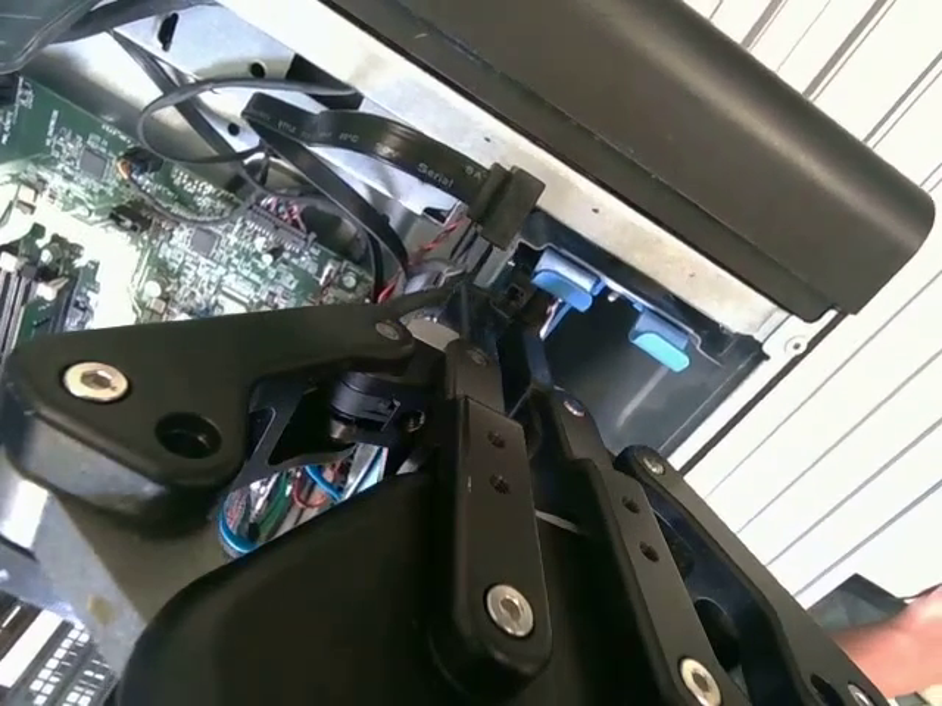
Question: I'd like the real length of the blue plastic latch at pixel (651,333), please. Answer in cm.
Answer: 1.7 cm

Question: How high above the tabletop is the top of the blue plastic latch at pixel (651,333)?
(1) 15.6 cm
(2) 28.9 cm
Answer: 1

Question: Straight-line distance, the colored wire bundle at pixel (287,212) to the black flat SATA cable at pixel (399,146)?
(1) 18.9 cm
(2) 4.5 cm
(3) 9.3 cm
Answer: 1

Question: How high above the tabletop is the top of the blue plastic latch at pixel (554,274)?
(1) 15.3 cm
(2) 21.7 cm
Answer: 1

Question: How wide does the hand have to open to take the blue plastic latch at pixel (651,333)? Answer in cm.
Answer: 1.1 cm

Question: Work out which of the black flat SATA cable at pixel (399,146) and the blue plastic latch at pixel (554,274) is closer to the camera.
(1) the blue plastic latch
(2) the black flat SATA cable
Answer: 2

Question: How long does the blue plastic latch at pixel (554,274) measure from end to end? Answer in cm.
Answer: 1.6 cm

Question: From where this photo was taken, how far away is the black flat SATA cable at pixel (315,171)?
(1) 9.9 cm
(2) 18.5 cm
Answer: 2

